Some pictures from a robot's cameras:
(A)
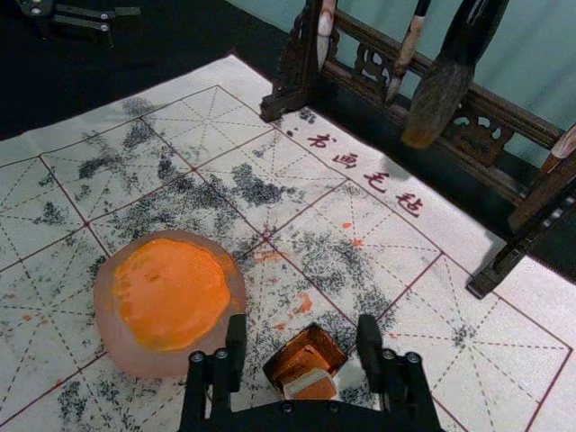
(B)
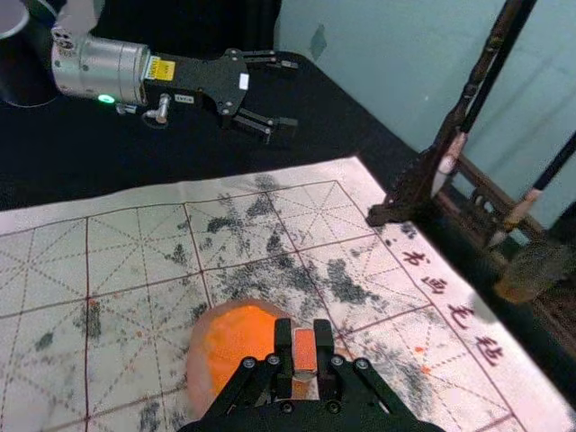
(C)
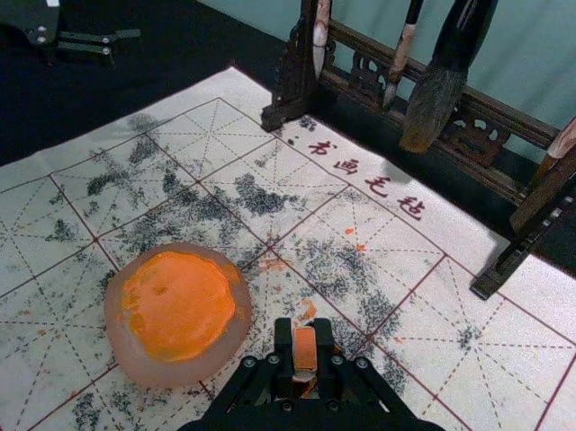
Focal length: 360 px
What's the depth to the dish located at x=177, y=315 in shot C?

9.0 in

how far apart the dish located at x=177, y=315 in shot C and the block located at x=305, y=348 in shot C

4.6 in

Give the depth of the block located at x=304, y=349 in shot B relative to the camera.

6.0 in

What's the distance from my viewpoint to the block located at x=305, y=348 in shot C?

5.7 in

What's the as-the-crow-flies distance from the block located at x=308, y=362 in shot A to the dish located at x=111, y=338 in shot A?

4.7 in

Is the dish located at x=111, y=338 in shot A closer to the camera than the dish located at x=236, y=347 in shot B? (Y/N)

Y

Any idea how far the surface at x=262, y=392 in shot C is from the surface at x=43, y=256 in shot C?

9.4 in

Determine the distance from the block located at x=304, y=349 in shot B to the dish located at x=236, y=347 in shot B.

5.2 in

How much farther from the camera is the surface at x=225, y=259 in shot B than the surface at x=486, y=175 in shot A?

3.7 in

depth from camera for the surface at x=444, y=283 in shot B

14.0 in

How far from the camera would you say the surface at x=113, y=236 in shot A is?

10.6 in

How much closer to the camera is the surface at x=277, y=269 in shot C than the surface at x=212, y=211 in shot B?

5.0 in

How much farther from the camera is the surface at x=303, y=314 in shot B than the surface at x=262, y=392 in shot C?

7.7 in

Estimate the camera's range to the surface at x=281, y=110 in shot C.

14.4 in

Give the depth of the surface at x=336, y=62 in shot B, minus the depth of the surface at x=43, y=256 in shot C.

16.4 in

